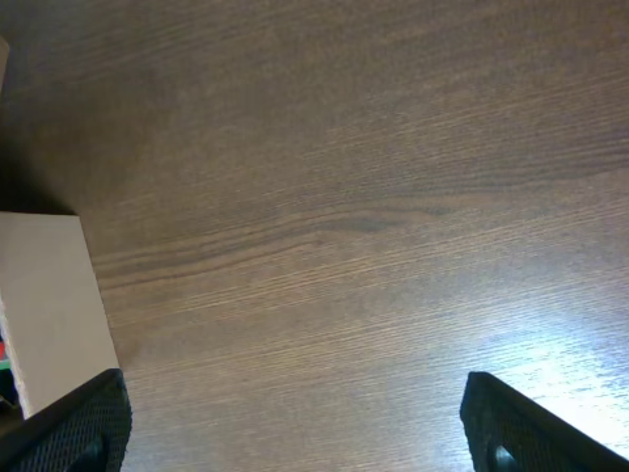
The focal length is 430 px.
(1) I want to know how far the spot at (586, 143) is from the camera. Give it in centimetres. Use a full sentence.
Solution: The picture puts the spot at (586, 143) at a depth of 31.6 centimetres.
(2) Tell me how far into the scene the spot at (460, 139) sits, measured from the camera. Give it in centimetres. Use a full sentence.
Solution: From the viewpoint of this photo, the spot at (460, 139) is 32.0 centimetres away.
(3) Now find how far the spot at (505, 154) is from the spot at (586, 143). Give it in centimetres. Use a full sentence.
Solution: The Euclidean distance from the spot at (586, 143) to the spot at (505, 154) measures 5.8 centimetres.
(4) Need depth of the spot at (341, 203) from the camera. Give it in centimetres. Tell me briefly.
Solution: The depth at the spot at (341, 203) is 32.5 centimetres.
